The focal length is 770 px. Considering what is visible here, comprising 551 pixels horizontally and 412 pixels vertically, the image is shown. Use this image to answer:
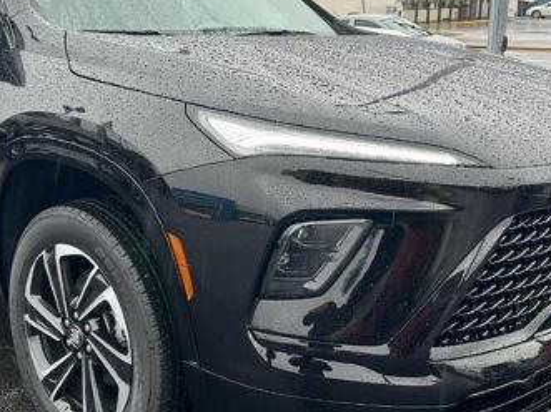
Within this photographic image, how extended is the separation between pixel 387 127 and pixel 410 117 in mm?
96

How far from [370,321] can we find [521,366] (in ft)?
1.44

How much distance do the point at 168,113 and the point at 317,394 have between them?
2.67 feet

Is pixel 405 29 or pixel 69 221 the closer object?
pixel 69 221

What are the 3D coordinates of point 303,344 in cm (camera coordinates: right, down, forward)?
(7, 33, 186)

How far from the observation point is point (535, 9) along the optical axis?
58.1 meters

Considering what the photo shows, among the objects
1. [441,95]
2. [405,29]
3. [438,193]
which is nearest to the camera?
[438,193]

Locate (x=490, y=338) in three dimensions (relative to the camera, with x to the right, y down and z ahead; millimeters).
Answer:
(530, 328, 1978)

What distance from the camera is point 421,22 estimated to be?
47.0m

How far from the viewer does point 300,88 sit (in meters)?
2.03

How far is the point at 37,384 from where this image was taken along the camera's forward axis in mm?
2549

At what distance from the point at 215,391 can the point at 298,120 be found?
0.74 meters

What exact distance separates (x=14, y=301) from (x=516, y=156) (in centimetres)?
167

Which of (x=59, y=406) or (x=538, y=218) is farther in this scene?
(x=59, y=406)

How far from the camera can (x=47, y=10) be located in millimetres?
2568

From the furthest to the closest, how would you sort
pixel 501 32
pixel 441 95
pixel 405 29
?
pixel 405 29 → pixel 501 32 → pixel 441 95

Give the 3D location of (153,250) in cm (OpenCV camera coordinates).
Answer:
(-33, 12, 207)

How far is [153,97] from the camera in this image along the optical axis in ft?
6.79

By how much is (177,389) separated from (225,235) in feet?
1.76

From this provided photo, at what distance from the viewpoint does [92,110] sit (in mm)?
2174

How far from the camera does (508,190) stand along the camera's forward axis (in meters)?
1.83

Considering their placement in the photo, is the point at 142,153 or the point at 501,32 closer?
the point at 142,153

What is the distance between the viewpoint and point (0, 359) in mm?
3125
